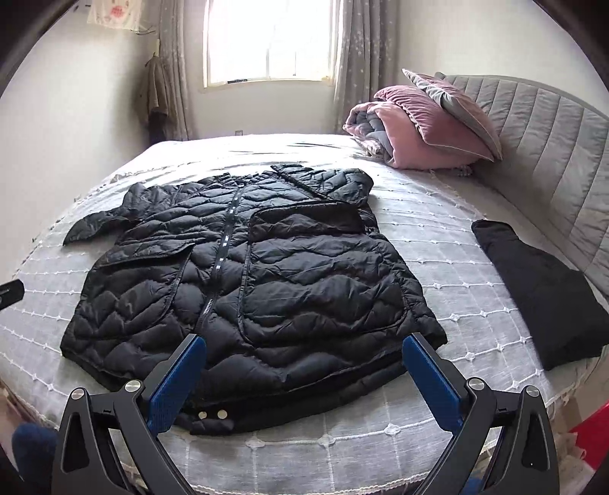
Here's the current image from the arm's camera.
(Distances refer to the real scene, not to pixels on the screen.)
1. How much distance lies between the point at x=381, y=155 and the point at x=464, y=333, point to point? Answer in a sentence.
Measured point to point, the point at x=381, y=155 and the point at x=464, y=333 are 96.4 cm apart.
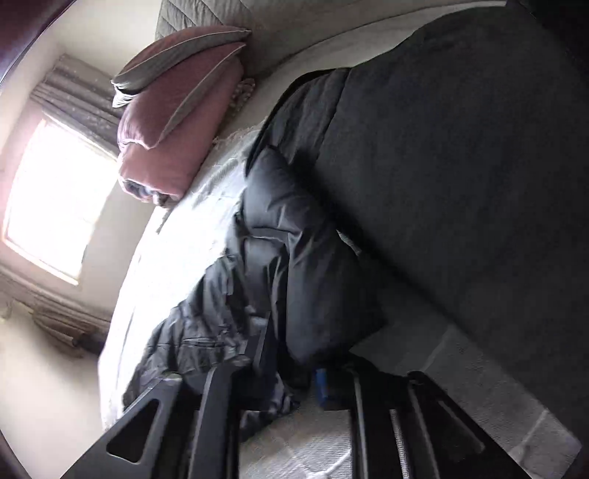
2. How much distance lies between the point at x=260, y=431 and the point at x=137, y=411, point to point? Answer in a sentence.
Measured point to point, the point at x=260, y=431 and the point at x=137, y=411 are 11.7 cm apart.
